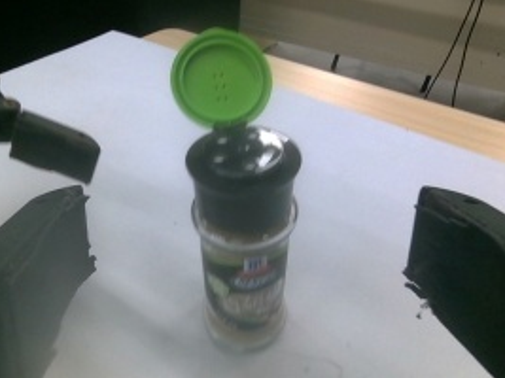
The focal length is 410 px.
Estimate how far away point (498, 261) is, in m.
0.074
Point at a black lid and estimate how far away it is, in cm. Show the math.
Location: (243, 159)
Endpoints: (243, 127), (243, 233)
Size in pixels = 233 − 127 = 106 px
Physical size ≈ 3.9 cm
Depth = focal length × physical size / size in pixels = 410 × 3.9 / 106 = 15.1 cm
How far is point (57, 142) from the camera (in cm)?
18.8
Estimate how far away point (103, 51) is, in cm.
48.9
